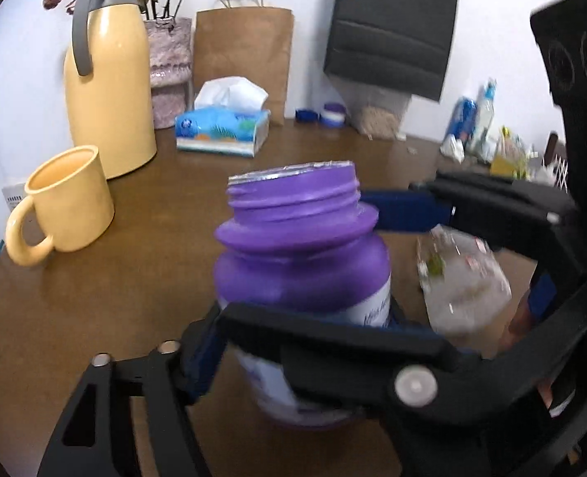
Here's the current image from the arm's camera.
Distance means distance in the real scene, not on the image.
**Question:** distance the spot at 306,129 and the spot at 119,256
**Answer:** 432mm

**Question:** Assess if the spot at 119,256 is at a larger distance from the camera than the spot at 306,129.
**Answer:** no

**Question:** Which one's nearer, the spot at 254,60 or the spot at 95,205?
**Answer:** the spot at 95,205

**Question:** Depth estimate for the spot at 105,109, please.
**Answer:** 223mm

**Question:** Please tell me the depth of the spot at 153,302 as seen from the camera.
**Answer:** 169mm

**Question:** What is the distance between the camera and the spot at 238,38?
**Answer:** 383mm

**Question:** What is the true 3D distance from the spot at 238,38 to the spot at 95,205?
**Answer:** 421mm

